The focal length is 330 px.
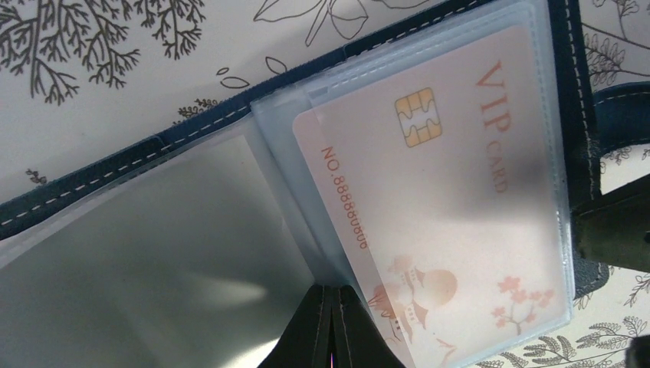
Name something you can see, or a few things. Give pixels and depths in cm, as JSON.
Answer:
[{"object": "pale VIP card", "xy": [452, 192], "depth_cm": 8.0}]

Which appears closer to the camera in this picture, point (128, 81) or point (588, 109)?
point (128, 81)

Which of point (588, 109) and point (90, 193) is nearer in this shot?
point (90, 193)

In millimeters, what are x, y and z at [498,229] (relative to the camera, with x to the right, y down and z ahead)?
(45, 12, 86)

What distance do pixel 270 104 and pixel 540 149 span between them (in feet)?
0.216

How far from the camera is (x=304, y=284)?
3.57 inches

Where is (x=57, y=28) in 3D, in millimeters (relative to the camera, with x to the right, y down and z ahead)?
(-53, -30, 65)

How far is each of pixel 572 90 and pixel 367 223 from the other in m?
0.072

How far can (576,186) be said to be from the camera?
98 millimetres

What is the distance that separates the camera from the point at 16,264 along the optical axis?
75 mm

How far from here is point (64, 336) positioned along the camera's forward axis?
3.22 inches

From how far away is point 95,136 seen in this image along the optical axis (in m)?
0.072

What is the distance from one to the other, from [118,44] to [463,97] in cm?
7.4

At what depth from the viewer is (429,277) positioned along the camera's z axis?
8.7 cm

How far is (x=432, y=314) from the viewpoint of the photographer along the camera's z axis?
0.297 feet

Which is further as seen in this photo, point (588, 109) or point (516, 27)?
point (588, 109)

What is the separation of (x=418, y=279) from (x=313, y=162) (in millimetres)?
42

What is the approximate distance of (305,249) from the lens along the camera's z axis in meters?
0.087
